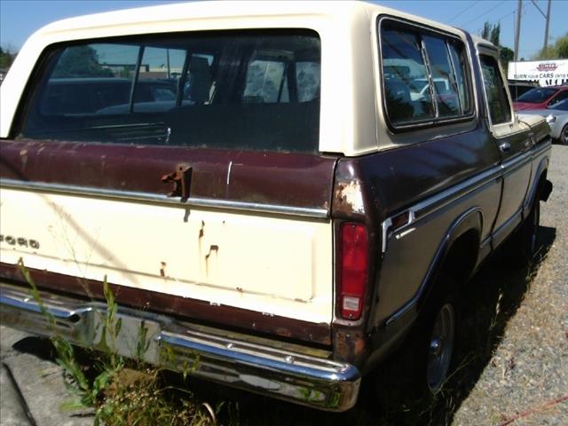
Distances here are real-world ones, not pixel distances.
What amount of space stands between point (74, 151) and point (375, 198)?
1.41 metres

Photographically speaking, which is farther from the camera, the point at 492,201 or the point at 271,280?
the point at 492,201

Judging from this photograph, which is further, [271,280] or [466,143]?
[466,143]

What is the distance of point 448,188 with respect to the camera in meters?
2.90

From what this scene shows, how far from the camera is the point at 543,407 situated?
321 centimetres

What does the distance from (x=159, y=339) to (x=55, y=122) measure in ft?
4.38

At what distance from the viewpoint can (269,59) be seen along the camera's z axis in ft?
9.04

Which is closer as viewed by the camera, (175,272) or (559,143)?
(175,272)

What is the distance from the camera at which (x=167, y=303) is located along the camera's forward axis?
2.66 metres

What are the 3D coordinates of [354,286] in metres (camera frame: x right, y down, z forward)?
(0.26, 0.27, 2.23)

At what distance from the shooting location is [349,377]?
7.26 feet

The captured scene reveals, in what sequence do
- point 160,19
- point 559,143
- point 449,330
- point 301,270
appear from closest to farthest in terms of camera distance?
point 301,270, point 160,19, point 449,330, point 559,143

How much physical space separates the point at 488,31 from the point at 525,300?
57.3m

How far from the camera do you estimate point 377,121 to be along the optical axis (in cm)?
247

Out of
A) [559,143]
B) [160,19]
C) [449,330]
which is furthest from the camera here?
[559,143]

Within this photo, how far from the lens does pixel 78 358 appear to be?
3.66 meters

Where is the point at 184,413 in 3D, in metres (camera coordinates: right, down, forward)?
(-0.49, 0.98, 2.96)

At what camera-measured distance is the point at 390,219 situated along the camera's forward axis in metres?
2.28

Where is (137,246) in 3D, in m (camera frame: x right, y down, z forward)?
(-0.64, 0.15, 2.66)

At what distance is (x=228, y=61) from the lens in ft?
8.99

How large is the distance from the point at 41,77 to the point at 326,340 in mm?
2019

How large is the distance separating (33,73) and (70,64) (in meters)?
0.19

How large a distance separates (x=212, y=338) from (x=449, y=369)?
161 cm
